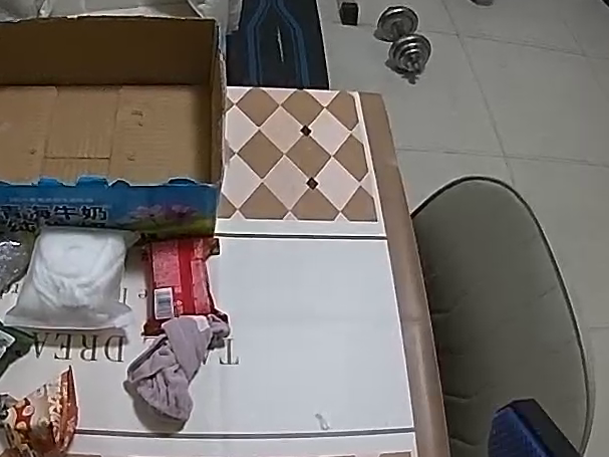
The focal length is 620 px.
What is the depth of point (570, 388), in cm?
45.4
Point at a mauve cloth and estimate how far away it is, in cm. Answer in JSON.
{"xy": [171, 369], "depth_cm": 55.6}
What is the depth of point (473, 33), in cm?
201.7
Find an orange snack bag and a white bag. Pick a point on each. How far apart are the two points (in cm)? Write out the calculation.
Orange snack bag: pixel (40, 414), depth ≈ 52.4 cm
White bag: pixel (80, 283), depth ≈ 55.3 cm
Offset in the image plane ≈ 12.2 cm
Depth offset = 55.3 − 52.4 = 2.9 cm
Straight-line distance = √(offset in the image plane² + depth offset²) = √(12.2² + 2.9²) = 12.5 cm
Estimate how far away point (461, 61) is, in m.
1.92
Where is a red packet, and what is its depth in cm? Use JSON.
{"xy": [181, 283], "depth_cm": 59.8}
